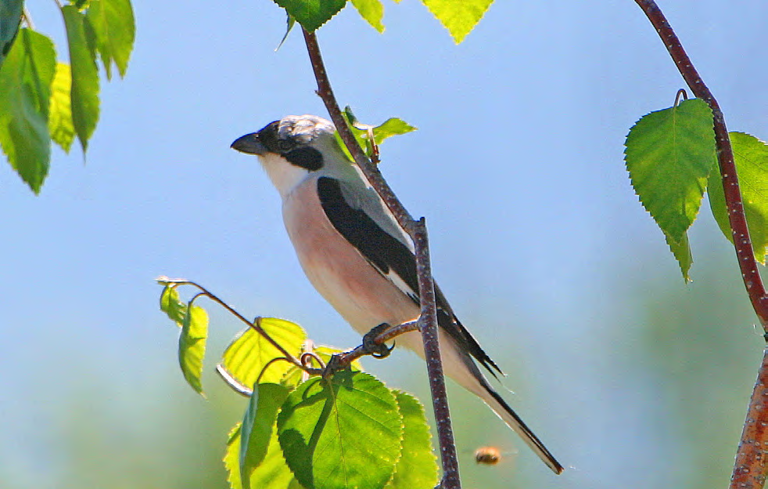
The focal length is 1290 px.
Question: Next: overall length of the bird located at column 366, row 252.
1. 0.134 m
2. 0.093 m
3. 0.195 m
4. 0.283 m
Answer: 3.

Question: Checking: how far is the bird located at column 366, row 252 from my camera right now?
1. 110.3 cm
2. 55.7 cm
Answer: 2.

